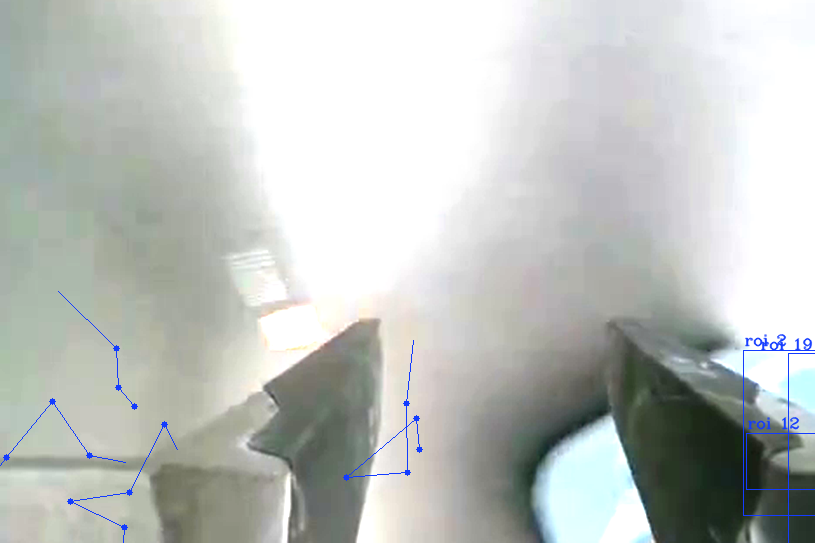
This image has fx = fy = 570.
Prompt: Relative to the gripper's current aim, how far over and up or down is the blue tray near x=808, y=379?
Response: Right 16.4 centimetres and down 9.4 centimetres

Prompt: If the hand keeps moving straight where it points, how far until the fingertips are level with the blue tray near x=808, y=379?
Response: 13.0 centimetres

